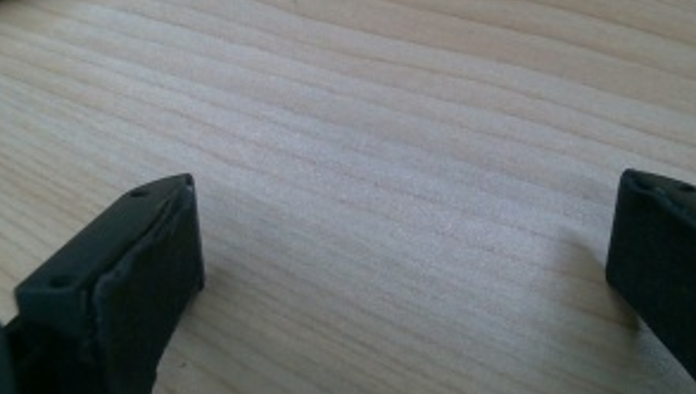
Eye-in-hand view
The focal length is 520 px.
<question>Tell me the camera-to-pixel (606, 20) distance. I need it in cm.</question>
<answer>13.3 centimeters</answer>
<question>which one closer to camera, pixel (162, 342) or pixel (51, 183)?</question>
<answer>pixel (162, 342)</answer>
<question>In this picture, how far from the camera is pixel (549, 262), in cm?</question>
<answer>10.9 centimeters</answer>
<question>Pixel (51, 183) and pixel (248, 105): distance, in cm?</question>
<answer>4.7 centimeters</answer>
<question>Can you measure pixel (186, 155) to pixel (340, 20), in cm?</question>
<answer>5.3 centimeters</answer>
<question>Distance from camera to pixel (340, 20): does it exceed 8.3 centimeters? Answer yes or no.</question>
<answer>yes</answer>
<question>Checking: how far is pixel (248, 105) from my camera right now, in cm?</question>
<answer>12.4 centimeters</answer>
